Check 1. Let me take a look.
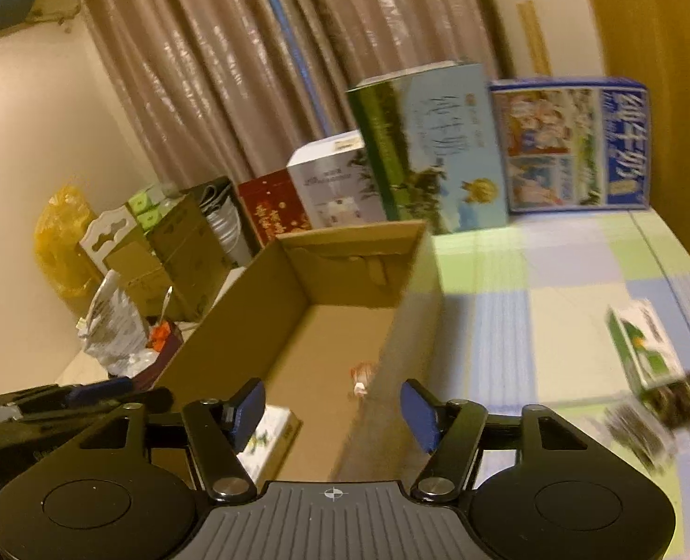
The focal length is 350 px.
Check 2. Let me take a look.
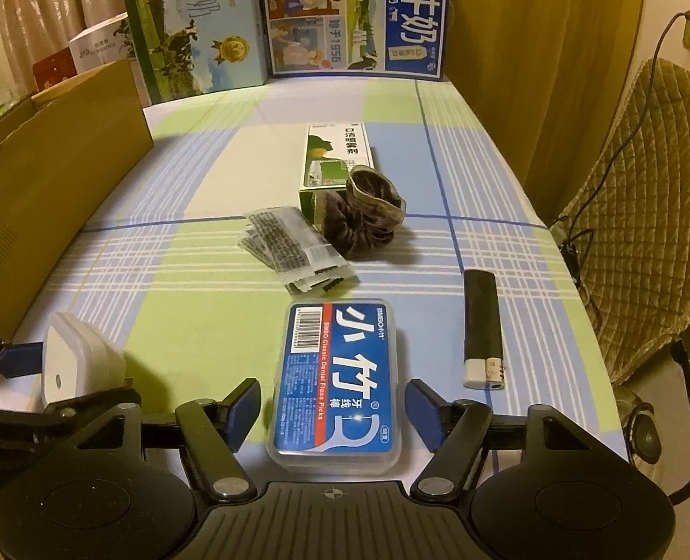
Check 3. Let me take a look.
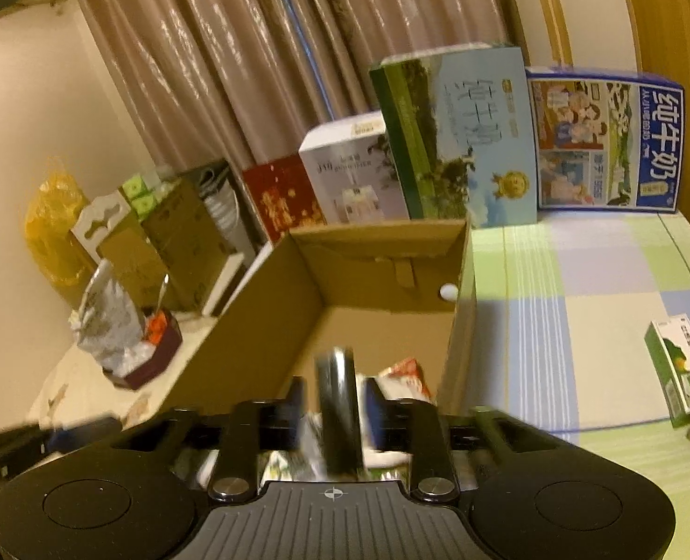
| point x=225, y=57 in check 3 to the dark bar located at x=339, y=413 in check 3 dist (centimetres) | 156.6 |
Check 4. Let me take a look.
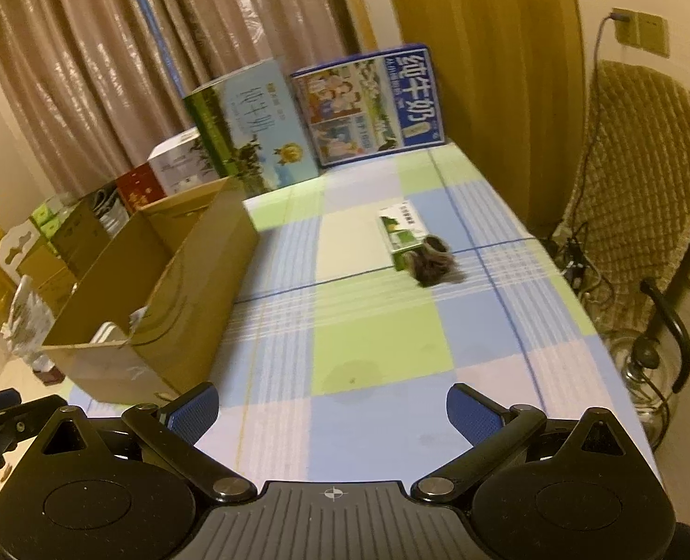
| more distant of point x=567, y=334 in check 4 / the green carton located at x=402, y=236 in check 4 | green carton located at x=402, y=236 in check 4 |
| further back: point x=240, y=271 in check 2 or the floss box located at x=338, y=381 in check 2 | point x=240, y=271 in check 2 |
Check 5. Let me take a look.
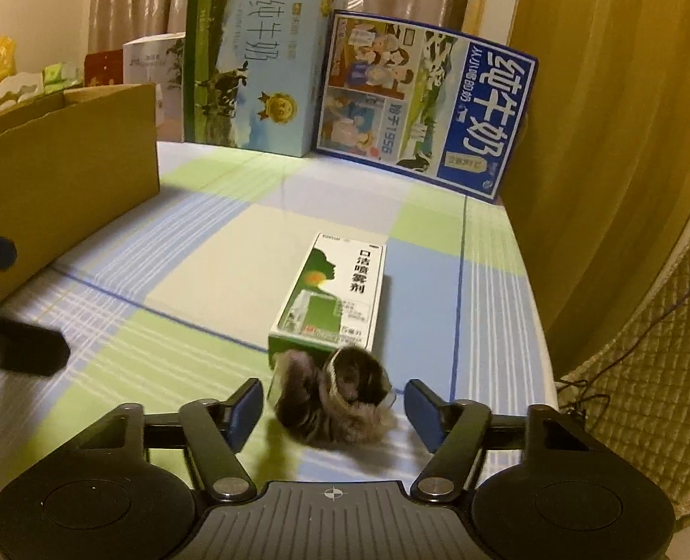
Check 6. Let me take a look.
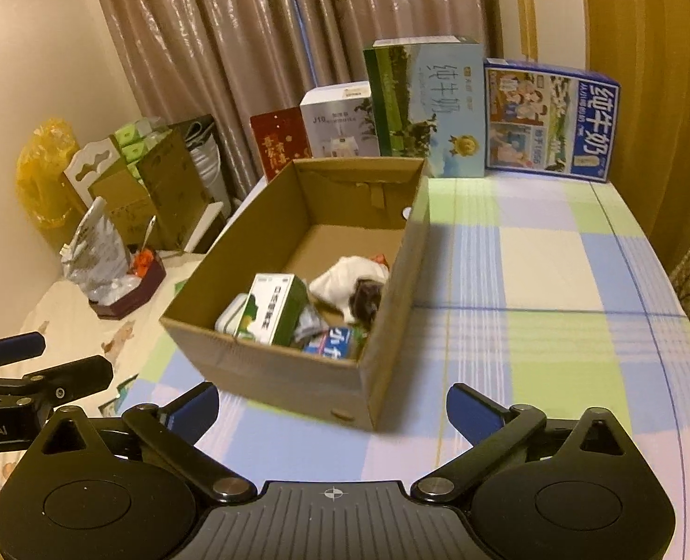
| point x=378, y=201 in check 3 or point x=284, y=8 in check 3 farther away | point x=284, y=8 in check 3 |
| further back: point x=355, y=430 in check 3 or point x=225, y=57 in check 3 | point x=225, y=57 in check 3 |
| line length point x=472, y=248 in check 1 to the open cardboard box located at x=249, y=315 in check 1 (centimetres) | 34.8 |
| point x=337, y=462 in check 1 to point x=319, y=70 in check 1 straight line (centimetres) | 142.2 |
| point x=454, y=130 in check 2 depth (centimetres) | 36.9 |
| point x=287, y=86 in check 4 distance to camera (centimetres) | 59.1 |
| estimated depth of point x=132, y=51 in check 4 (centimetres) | 112.8 |
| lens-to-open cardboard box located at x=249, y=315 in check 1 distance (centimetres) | 42.3 |
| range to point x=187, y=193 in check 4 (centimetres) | 54.0 |
